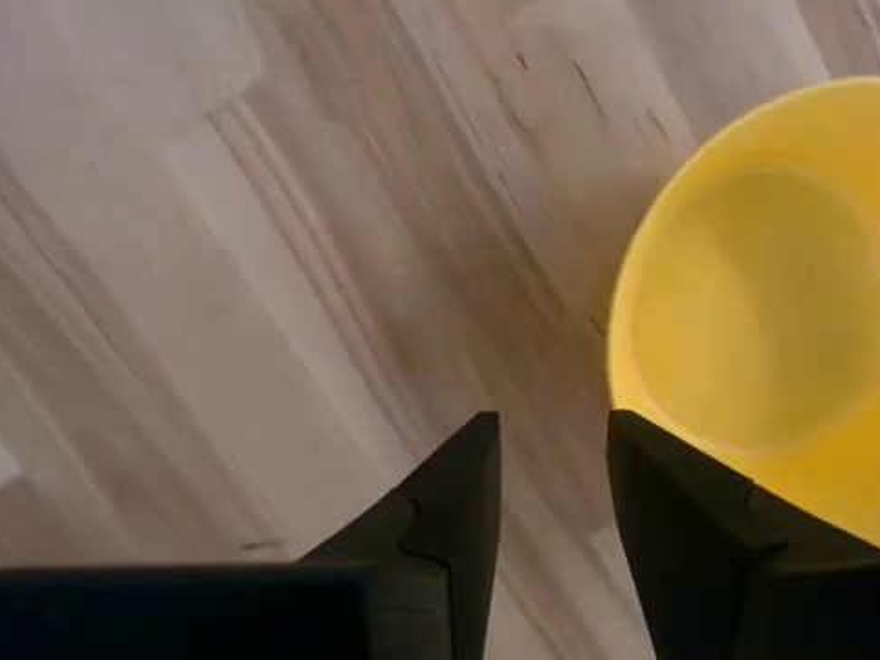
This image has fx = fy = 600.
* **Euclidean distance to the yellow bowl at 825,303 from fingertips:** 12.8 centimeters
